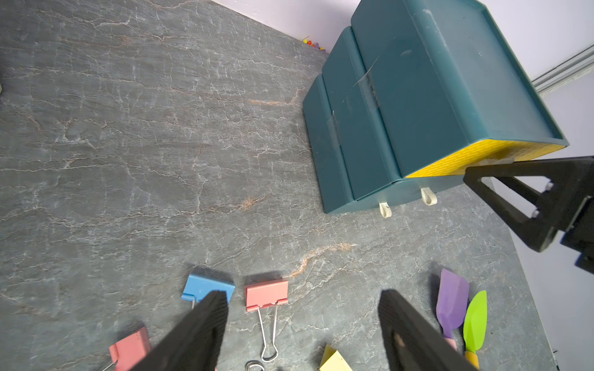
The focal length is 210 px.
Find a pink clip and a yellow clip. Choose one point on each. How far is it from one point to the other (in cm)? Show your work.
Pink clip: at (264, 294), depth: about 25.0 cm
Yellow clip: at (333, 356), depth: about 25.2 cm
Difference in the image plane: about 10.9 cm
Depth difference = 25.2 - 25.0 = 0.2 cm
Total distance = sqrt(difference in the image plane^2 + depth difference^2) = sqrt(10.9^2 + 0.2^2) = 10.9 cm
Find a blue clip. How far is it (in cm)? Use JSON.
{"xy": [201, 285], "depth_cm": 22.9}
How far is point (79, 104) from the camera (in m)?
0.252
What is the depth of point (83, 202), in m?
0.223
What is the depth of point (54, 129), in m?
0.234
